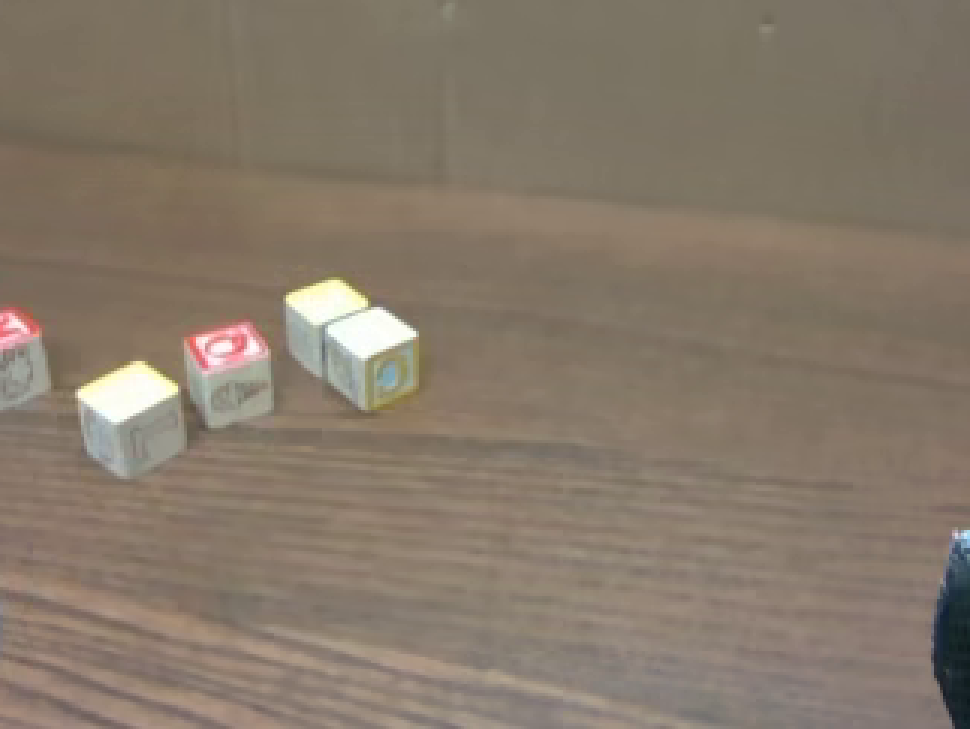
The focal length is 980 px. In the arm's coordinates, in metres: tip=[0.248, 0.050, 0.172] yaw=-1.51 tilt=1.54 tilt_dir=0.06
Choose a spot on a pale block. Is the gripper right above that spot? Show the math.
Pale block: at (128, 414)
Spot straight below the gripper: below the image
Offset right in the image ≈ -0.128 m
Offset up in the image ≈ 0.235 m
Image right, in the arm's axes = (cos(yaw), sin(yaw)) = (cos(-1.51), sin(-1.51)) = (0.061, -0.998)
Image up, in the arm's axes = (-sin(yaw), cos(yaw)) = (0.998, 0.061)
Move = offset right × image right + offset up × image up = -0.128 × (0.061, -0.998) + 0.235 × (0.998, 0.061) = (0.227, 0.142) m
New position = tip + move = (0.248, 0.050) + (0.227, 0.142) = (0.475, 0.192) m
Length of the move = √(0.227² + 0.142²) = 0.268 m
Lined up (within 0.02 m)? 0.268 ≥ 0.02, so no
